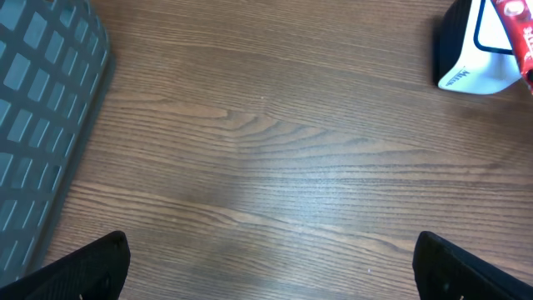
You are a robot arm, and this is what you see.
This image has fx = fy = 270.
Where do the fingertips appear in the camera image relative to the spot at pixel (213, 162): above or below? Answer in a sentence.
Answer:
The fingertips appear below the spot at pixel (213, 162) in the camera image.
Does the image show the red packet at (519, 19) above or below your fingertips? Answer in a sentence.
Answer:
The red packet at (519, 19) appears above the fingertips in the image.
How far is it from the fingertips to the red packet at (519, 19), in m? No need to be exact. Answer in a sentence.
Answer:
The red packet at (519, 19) is located 0.38 meters from the end effector's fingertips.
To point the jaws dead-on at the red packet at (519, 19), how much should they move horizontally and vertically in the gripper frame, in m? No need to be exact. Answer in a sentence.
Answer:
The sideways and vertical offset from the gripper's axis to the red packet at (519, 19) is 0.27 meters right and 0.07 meters up.
